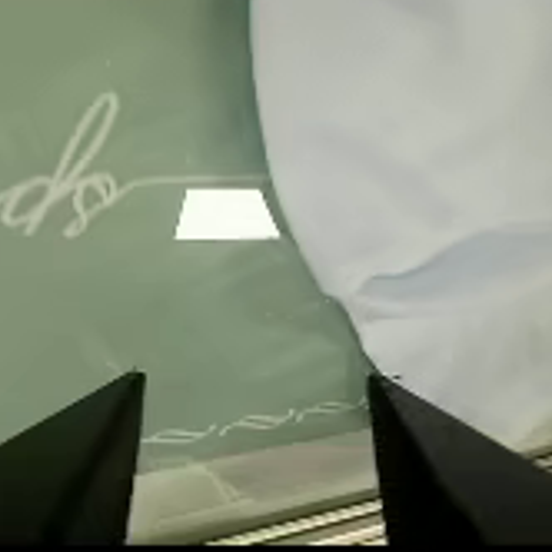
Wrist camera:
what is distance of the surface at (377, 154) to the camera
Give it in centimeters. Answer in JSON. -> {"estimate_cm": 25.5}
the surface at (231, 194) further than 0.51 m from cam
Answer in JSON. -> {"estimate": false}
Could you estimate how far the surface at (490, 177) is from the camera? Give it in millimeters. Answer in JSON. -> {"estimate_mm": 289}
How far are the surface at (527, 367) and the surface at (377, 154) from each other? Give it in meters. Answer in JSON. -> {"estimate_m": 0.182}
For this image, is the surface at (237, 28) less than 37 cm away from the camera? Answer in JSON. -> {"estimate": true}
